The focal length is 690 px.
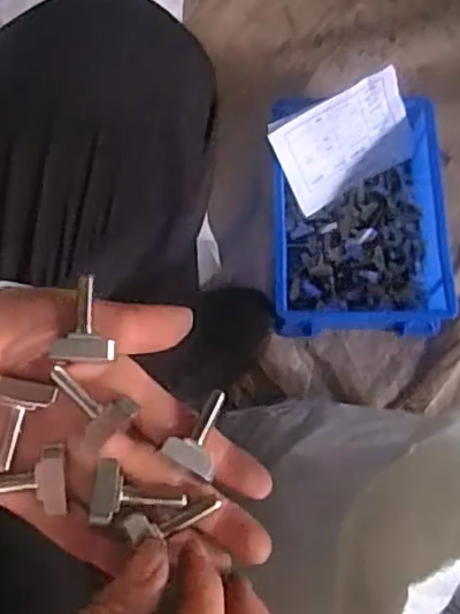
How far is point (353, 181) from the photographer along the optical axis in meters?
0.742

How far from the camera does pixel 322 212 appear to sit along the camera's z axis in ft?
2.427

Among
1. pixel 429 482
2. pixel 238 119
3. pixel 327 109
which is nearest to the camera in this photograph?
pixel 429 482

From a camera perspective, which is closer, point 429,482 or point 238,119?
point 429,482

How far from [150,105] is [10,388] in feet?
0.549

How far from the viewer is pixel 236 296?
0.725m

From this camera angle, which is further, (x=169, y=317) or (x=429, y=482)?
(x=429, y=482)

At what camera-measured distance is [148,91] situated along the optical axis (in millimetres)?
361

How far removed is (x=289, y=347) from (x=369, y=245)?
137mm

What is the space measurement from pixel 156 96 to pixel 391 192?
1.458ft

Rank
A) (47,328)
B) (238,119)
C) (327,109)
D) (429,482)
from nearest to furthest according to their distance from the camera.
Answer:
1. (47,328)
2. (429,482)
3. (327,109)
4. (238,119)

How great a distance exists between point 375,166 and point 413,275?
0.131m

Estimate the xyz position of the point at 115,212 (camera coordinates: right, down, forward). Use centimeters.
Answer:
(-6.2, -5.3, 37.6)

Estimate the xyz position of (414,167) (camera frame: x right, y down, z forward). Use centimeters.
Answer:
(20.7, -15.7, 75.4)

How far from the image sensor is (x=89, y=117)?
0.355 metres

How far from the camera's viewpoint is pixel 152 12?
1.232 ft

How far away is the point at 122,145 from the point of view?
1.173 feet

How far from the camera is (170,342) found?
293 mm

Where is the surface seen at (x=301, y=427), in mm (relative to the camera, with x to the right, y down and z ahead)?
(63, 103, 607)

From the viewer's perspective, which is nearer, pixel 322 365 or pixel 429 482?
pixel 429 482

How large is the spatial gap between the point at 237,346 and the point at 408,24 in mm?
466

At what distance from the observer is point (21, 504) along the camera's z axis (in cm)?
27.3
